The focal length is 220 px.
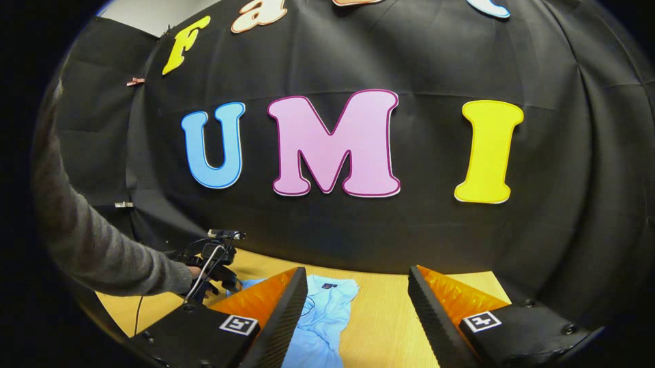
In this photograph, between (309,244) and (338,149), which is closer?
(338,149)

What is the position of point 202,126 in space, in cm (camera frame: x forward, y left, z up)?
(65.0, 44.5, 21.8)

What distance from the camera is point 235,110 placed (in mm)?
611

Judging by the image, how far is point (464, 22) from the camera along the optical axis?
1.140ft

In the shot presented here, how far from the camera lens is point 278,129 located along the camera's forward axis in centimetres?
59.0

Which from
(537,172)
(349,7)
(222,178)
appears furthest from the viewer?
(222,178)

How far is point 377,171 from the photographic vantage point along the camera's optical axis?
1.775ft

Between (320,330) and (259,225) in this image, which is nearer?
(320,330)

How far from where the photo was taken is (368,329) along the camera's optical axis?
15.62 inches

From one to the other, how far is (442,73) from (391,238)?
1.755 ft

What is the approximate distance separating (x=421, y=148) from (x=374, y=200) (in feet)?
0.643

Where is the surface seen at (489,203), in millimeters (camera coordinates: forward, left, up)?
(469, -432, -67)

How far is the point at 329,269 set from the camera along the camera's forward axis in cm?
72.5

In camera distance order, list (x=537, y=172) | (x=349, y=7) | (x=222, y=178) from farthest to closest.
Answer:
(x=222, y=178)
(x=349, y=7)
(x=537, y=172)

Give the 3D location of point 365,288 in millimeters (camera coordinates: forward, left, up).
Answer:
(587, -105, -362)

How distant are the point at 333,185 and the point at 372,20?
0.547 m

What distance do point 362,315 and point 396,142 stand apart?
1.667 feet

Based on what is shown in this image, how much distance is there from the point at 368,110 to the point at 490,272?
70.8 cm

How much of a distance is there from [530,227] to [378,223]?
0.491 metres

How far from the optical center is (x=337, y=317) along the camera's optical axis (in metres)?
0.445

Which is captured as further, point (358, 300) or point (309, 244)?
point (309, 244)

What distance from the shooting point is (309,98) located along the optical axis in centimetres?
54.6

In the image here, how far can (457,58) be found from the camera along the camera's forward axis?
0.393 meters
